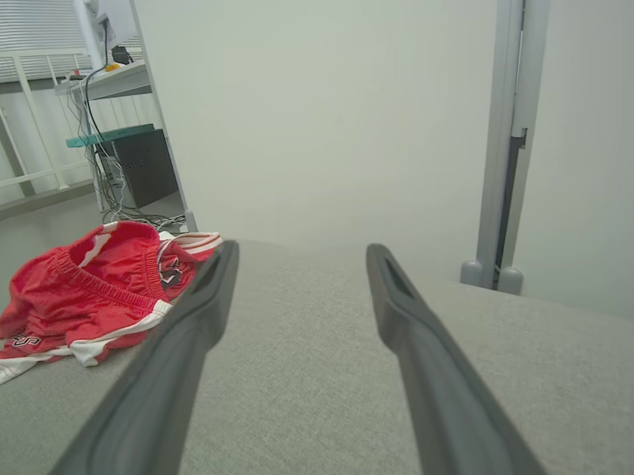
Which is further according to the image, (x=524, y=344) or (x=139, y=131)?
(x=139, y=131)

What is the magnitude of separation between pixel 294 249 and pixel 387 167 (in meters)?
0.289

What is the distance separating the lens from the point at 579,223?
535 millimetres

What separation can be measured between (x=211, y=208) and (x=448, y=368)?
3.709 ft

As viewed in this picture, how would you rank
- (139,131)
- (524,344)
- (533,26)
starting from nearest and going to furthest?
1. (524,344)
2. (533,26)
3. (139,131)

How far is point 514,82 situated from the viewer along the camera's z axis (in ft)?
1.685

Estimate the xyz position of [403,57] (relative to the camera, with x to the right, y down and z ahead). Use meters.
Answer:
(0.156, -0.328, 0.585)

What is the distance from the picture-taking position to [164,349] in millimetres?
68

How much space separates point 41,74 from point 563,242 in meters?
3.229

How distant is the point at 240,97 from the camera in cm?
84.0

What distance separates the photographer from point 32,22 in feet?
6.941

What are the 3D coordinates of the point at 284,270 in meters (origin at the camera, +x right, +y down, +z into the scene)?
(-0.046, 0.047, 0.461)

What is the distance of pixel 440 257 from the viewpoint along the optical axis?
0.702 metres

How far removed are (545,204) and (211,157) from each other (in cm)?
87.3

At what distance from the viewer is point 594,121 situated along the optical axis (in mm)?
473

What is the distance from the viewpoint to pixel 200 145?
1.016 m

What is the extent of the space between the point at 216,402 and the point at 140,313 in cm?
14.5

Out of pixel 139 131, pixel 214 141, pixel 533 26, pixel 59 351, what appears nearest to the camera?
pixel 59 351

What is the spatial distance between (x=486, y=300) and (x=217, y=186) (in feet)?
2.920

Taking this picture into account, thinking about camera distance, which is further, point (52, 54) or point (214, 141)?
point (52, 54)

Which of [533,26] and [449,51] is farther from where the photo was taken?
[449,51]

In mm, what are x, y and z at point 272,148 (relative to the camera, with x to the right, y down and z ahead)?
(-119, -236, 848)

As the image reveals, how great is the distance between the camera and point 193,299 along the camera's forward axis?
0.082m
